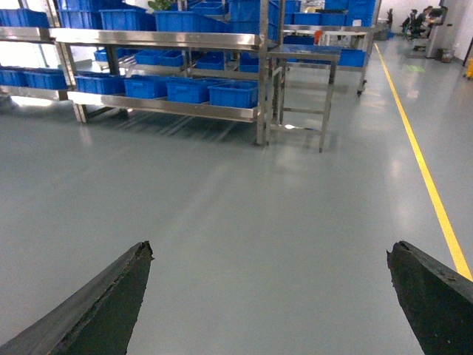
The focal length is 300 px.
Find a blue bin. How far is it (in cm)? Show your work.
Pixel: (235, 94)
Edges: (210, 94), (257, 94)
Size in pixels = 257 − 210 = 47 px
Physical size ≈ 38.7 cm
Depth = focal length × physical size / size in pixels = 300 × 38.7 / 47 = 247.0 cm
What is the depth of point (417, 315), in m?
0.09
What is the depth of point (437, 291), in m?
0.08
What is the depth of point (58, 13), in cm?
261.3
